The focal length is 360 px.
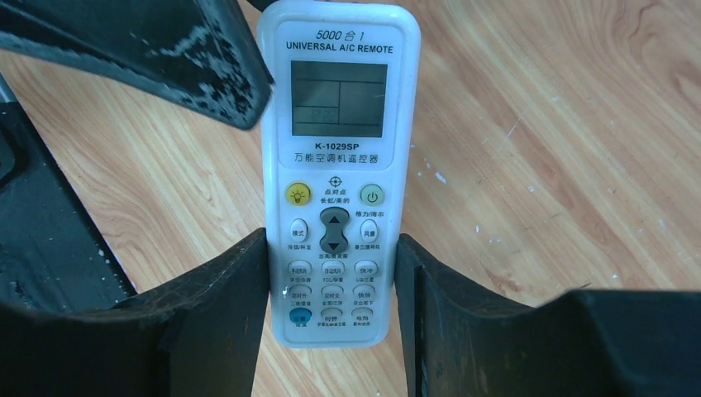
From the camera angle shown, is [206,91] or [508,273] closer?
[206,91]

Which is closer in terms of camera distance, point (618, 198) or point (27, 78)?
point (618, 198)

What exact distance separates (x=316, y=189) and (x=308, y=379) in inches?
6.32

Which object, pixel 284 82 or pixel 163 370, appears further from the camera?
pixel 284 82

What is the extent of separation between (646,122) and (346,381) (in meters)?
0.24

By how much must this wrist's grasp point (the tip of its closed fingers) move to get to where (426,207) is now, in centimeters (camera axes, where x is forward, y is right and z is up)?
(7.2, 5.5, 1.1)

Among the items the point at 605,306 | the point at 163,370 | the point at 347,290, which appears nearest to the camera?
the point at 605,306

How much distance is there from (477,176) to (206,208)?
17.8cm

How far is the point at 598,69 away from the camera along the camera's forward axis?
0.696 feet

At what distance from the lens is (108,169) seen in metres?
0.25

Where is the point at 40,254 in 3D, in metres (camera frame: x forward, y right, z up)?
(0.252, -0.220, -0.042)

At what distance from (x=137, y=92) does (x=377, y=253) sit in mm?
221

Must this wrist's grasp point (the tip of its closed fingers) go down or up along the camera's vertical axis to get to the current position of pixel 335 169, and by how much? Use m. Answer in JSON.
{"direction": "up", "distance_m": 0.027}

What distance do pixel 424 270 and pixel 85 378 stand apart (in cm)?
7.7

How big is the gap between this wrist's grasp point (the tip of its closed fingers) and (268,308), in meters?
0.11

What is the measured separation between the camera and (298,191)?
11.9 cm

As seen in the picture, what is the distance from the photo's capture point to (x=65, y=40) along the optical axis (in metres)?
0.06

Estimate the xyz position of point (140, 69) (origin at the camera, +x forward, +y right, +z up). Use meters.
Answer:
(0.067, -0.040, 0.024)

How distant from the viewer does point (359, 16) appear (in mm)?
100

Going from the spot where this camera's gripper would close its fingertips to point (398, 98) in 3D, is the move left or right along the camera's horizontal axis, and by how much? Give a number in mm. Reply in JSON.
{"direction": "right", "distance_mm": 22}

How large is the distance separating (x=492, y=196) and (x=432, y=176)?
3.8 centimetres

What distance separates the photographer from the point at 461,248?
218 mm

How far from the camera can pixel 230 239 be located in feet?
0.78

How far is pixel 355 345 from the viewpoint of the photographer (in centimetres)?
14.9

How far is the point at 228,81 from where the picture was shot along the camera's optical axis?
7.0 cm

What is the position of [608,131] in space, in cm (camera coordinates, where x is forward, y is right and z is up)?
(21.0, 15.7, 3.9)

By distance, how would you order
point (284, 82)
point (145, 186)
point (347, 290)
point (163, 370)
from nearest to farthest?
1. point (163, 370)
2. point (284, 82)
3. point (347, 290)
4. point (145, 186)
